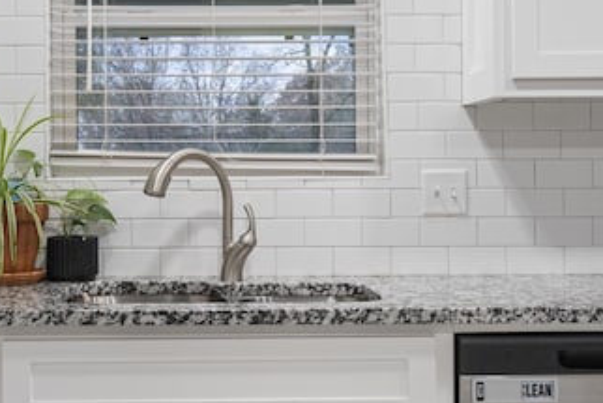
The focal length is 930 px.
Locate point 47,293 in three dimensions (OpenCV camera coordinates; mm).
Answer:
(-629, 228, 2264)

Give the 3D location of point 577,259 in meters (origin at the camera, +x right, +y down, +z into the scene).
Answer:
(0.79, 0.17, 2.76)

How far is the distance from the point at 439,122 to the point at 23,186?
119 cm

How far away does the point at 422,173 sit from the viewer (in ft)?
8.95

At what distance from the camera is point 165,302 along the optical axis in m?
2.56

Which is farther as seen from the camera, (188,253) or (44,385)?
(188,253)

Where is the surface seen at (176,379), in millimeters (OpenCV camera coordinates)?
(-274, 391, 2037)

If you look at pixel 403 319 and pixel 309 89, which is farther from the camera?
pixel 309 89

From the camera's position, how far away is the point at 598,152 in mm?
2758

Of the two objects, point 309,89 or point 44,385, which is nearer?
point 44,385

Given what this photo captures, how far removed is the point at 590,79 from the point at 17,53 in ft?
5.11

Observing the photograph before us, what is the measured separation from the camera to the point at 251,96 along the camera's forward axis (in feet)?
8.93

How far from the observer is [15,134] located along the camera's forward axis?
8.38 ft

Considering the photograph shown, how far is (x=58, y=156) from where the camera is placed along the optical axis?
2636 mm

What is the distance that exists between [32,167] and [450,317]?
1251 millimetres

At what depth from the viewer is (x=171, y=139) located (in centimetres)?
269

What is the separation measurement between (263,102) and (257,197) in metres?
0.29

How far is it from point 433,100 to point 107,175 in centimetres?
97

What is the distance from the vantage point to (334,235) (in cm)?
270

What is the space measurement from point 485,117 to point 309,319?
0.99 meters

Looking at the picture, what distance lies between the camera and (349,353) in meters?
2.07
